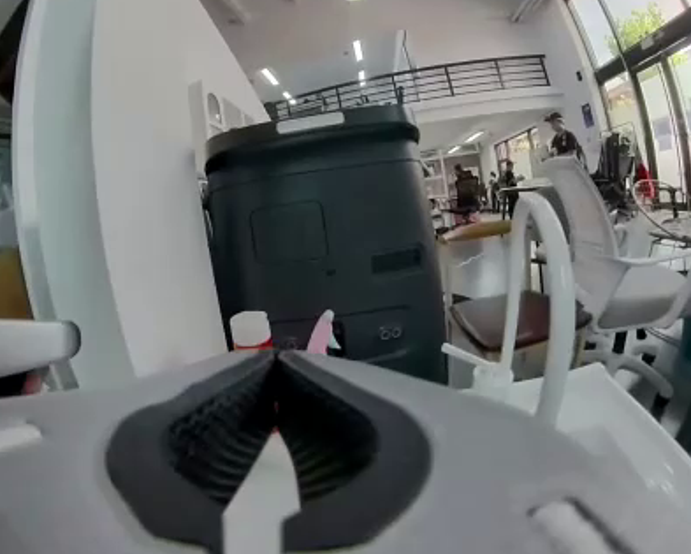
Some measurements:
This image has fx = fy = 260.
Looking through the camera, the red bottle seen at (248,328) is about 38.6 cm away.
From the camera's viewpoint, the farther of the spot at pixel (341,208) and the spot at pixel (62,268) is the spot at pixel (341,208).
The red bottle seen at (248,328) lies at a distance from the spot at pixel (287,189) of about 29.4 cm.
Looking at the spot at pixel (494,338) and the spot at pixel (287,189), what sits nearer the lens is the spot at pixel (287,189).
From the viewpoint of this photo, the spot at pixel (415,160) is 58.2 cm away.
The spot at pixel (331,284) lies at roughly 57.7 cm from the camera.
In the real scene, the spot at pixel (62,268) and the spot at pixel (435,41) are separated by 655.8 cm, point to point.
